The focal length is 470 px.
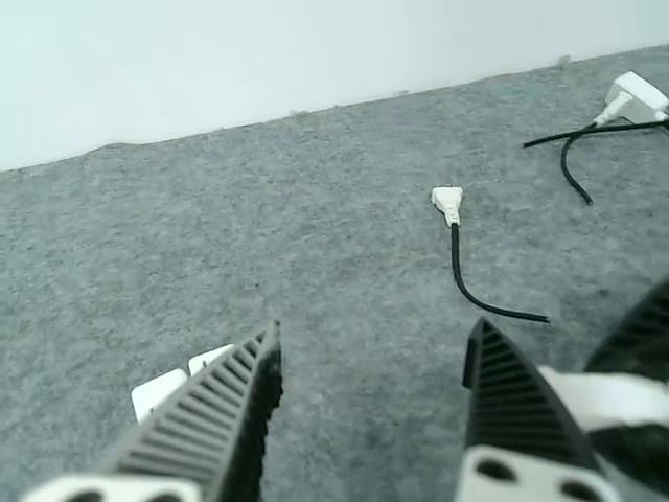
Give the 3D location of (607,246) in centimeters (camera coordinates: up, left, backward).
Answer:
(0.4, -18.9, -32.5)

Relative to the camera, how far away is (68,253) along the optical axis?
37.2 cm

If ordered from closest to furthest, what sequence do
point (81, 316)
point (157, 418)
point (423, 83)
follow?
point (157, 418), point (81, 316), point (423, 83)

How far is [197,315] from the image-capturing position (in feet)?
1.044

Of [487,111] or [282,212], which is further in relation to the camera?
[487,111]

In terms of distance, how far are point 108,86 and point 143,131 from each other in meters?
0.051

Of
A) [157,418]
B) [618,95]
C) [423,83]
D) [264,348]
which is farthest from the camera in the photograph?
[423,83]

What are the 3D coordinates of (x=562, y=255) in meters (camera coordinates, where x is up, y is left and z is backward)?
(-0.002, -0.157, -0.323)

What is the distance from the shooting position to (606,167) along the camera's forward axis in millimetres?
380

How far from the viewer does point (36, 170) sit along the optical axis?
45.4 cm

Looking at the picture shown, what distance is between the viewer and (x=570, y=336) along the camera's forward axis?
28.1cm

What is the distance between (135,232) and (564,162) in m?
0.354

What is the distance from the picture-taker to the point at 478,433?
0.273 feet

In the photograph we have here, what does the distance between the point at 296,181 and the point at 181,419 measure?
13.01 inches

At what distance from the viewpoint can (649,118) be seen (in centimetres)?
41.8

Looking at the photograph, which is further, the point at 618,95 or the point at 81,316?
the point at 618,95

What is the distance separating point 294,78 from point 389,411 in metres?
0.343

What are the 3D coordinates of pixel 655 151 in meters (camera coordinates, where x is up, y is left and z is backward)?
(0.083, -0.266, -0.388)

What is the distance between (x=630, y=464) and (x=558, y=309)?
0.686ft

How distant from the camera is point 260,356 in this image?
0.353 ft

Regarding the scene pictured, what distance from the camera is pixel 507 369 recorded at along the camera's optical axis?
98 mm

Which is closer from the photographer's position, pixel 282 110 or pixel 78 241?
pixel 78 241

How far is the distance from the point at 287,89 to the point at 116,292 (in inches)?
10.30
